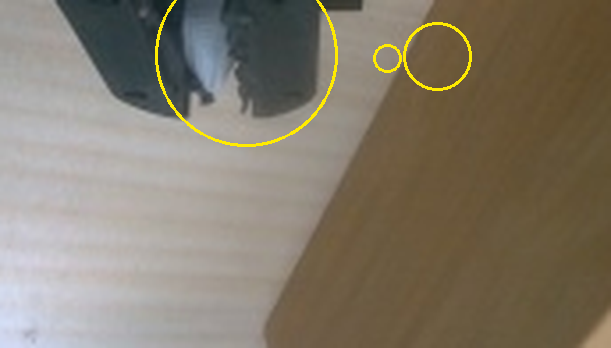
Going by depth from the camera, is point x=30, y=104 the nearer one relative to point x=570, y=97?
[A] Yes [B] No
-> B
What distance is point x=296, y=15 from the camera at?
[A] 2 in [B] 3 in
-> B
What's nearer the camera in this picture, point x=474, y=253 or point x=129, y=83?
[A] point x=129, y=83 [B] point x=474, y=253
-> A
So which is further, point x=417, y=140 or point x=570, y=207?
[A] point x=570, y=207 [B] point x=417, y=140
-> B
